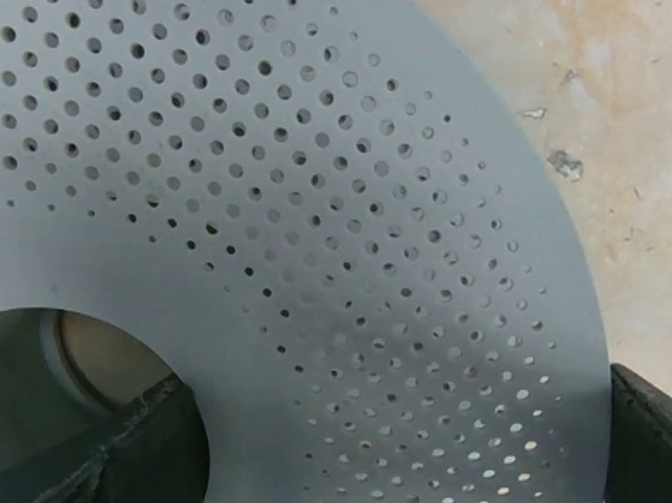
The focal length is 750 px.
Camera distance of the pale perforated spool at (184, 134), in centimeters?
Estimated at 11.9 cm.
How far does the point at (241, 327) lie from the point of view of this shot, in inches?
Roughly 5.0 in.
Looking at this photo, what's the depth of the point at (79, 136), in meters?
0.121 m, roughly.
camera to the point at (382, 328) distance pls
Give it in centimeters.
Close to 12.3 cm.
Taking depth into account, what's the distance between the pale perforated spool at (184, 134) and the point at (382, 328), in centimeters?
Straight line: 4.4 cm.
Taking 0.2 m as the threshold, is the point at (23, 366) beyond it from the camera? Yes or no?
no
